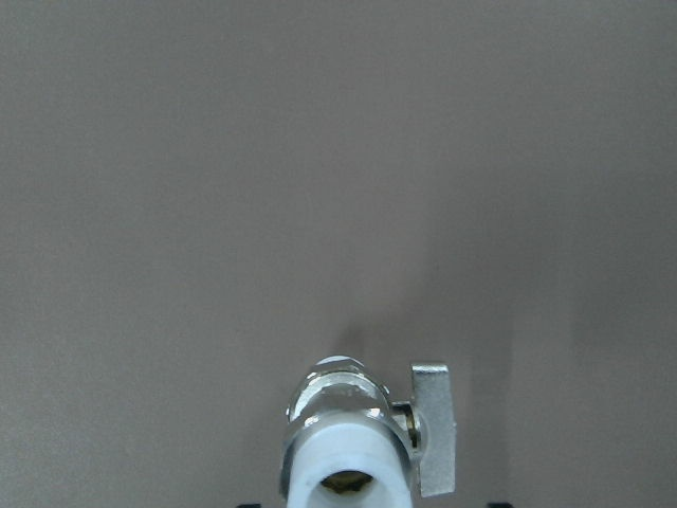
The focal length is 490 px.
<question>Could you check if the spot at pixel (313, 467) is closer to the camera than 20 cm?</question>
<answer>Yes.</answer>
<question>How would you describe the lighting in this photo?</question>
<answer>Dim, with soft shadows</answer>
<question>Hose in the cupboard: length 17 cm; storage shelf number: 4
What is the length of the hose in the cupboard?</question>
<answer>The hose in the cupboard is 17 cm long.</answer>
<question>What's the camera's distance to the valve near (350, 443)? Roughly is fine.</question>
<answer>Roughly 15 cm.</answer>
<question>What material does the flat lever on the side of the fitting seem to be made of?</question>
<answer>Silvery metal</answer>
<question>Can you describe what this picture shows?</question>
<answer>A shiny metal valve with a flat side handle and a white, open-ended piece facing the camera sits near the bottom of the view against a plain grey surface.</answer>
<question>Of the spot at pixel (549, 401) and the spot at pixel (447, 461), which is a longer way from the camera?</question>
<answer>The spot at pixel (549, 401).</answer>
